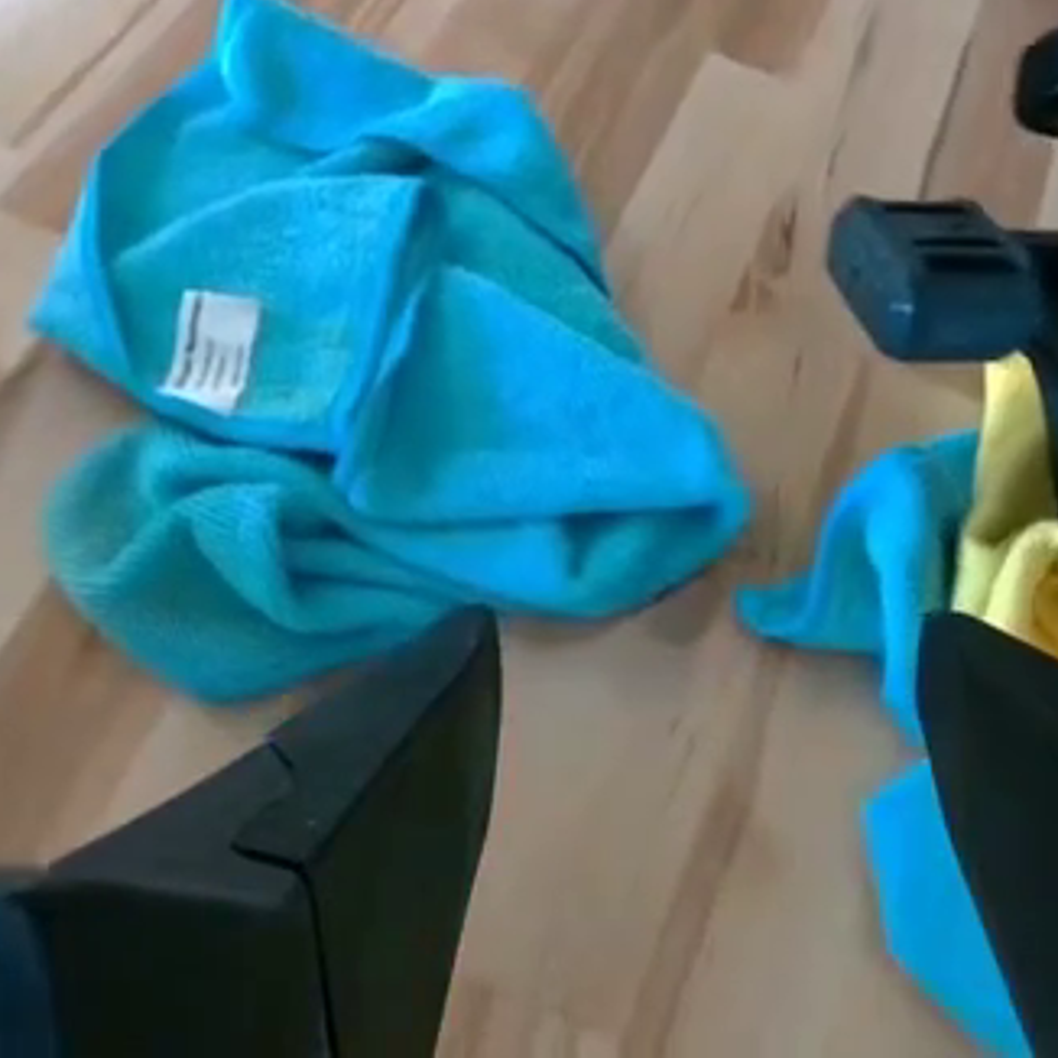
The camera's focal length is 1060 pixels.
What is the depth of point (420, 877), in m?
0.08
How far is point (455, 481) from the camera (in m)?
0.27
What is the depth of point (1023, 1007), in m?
0.09
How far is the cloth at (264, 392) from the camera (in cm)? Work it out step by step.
Actual size ~ 17.1 cm
Edge pixels: (47, 513), (587, 214)
Apparent size = sqrt((587 - 47)**2 + (513 - 214)**2) = 617 px
Depth = focal length * actual size / apparent size = 1060 * 17.1 / 617 = 29.4 cm
